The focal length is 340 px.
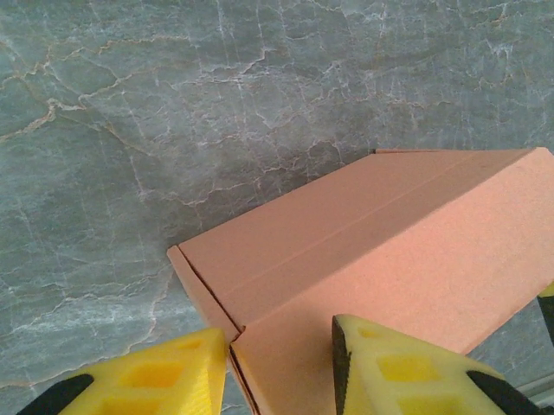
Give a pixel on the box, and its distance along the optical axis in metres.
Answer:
[372,233], 0.114 metres

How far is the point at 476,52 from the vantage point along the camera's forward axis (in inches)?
10.14

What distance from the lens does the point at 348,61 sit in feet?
0.69

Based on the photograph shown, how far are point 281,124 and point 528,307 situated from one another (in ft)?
1.16

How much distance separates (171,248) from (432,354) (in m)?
0.14

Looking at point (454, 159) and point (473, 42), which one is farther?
point (473, 42)

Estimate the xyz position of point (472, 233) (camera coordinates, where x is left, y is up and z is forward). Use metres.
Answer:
(-0.067, -0.008, 0.114)

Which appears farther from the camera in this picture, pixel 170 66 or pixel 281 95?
pixel 281 95

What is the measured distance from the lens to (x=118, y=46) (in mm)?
153

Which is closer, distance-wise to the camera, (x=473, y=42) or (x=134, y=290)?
(x=134, y=290)

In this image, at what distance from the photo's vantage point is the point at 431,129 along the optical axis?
251 mm

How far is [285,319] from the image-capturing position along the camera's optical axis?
0.09 metres

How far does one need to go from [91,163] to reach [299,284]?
0.384ft

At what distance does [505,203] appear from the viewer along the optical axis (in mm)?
122

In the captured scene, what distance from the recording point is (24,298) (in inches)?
6.11

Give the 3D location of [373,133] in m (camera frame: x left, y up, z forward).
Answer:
(-0.067, 0.050, 0.227)

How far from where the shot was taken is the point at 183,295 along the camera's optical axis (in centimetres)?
18.9

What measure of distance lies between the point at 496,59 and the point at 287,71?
191 millimetres
